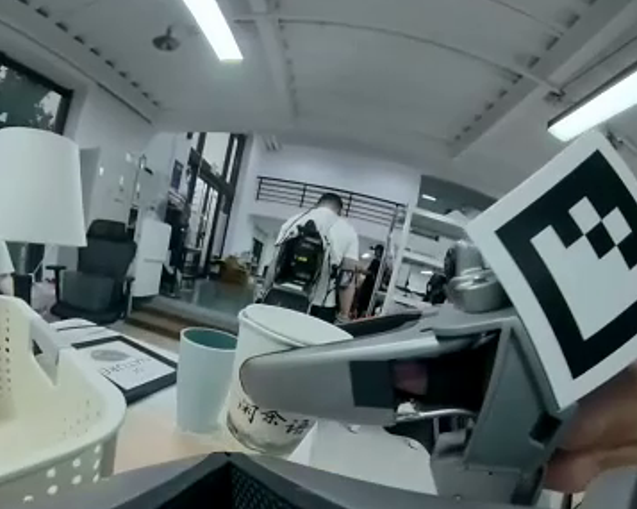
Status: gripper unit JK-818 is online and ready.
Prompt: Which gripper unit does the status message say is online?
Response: The status message says gripper unit JK-818 is online.

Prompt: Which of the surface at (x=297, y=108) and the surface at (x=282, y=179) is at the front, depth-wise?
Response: Weighing the surface at (x=297, y=108) against the surface at (x=282, y=179) for camera distance, the nearer is the surface at (x=297, y=108).

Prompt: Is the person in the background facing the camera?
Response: No, the person has their back to the camera.

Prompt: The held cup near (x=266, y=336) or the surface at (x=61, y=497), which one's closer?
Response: Of the surface at (x=61, y=497) and the held cup near (x=266, y=336), nearest the camera position is the surface at (x=61, y=497).

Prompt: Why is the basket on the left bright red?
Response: The basket on the left isn't red; it's white or cream.

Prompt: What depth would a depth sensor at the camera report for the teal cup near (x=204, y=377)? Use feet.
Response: In this image, the depth of the teal cup near (x=204, y=377) is roughly 0.8 feet.

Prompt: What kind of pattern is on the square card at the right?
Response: A black-and-white blocky marker pattern

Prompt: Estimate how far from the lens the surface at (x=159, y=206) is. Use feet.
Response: The distance between the lens and the surface at (x=159, y=206) is 10.2 feet.

